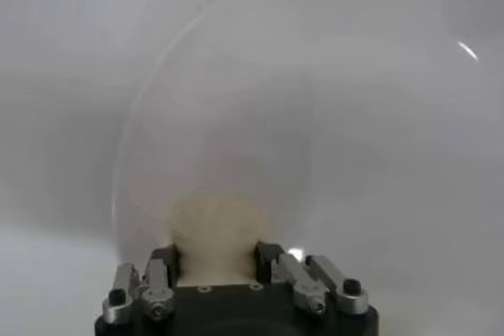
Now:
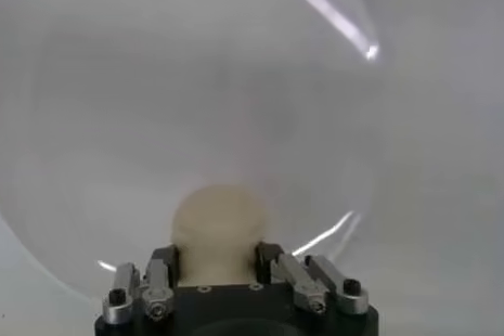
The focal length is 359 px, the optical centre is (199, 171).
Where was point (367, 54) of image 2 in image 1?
out of view
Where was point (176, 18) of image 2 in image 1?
[330, 95]
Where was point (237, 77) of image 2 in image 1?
[402, 159]
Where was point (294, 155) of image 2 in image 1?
[475, 252]
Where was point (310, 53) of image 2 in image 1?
[493, 128]
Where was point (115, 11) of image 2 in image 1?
[262, 90]
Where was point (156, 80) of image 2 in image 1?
[307, 166]
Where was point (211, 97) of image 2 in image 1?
[372, 183]
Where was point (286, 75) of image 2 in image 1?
[463, 154]
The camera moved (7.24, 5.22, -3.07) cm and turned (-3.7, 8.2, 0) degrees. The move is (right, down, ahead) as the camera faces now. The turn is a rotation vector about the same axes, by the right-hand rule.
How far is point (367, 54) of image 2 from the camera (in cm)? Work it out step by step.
Match in image 1: out of view, so can't triangulate
Estimated depth ≈ 30.4 cm
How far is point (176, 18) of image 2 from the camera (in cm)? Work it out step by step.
Match in image 1: (330, 95)
Lens distortion: small
Without the rotation = (330, 95) rotated by (3.7, -8.2, 0) degrees = (276, 74)
Parallax in x = 276 − 176 = 100 px
Pixels from centre = 276 − 199 = 77 px
Depth = (focal length × move right − pixels from centre × move ahead) ÷ parallax = (359 × 7.24 − 77 × (-3.07)) ÷ 100 = (2599.16 − (-236.39)) ÷ 100 = 2835.55 ÷ 100 = 28.4 cm
